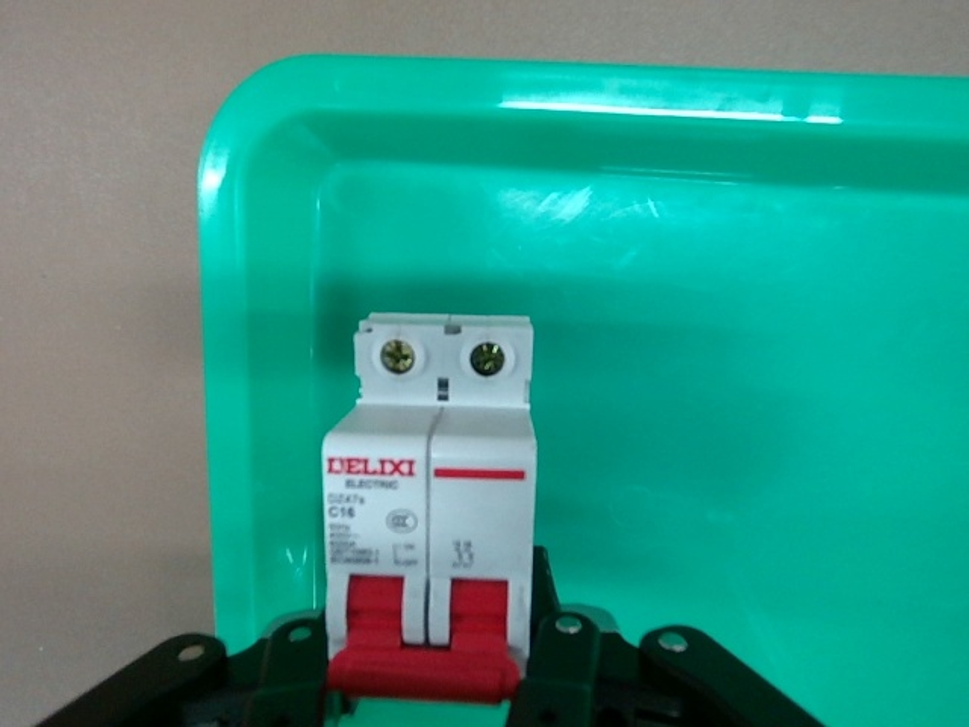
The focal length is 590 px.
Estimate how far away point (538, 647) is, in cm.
10.9
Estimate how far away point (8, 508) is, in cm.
22.7
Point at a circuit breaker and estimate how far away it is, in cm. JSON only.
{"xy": [429, 462], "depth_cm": 9.4}
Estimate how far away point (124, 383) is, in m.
0.211
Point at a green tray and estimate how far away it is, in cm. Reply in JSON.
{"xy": [732, 249], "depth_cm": 18.0}
